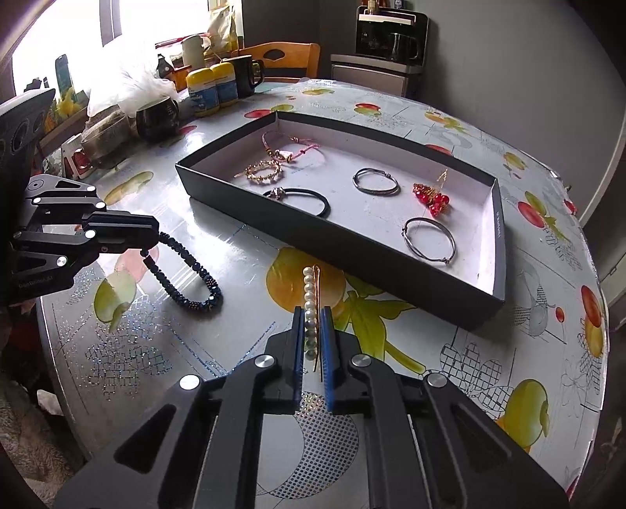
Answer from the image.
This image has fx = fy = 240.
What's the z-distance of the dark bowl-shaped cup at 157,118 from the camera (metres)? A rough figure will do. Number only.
0.31

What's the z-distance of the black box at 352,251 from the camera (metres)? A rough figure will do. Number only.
0.15

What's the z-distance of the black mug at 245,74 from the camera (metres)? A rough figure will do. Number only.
0.46

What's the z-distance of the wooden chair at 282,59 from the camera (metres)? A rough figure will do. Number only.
0.65

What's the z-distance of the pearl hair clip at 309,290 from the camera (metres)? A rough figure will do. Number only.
0.14

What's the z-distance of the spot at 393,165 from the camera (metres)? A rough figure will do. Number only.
0.25

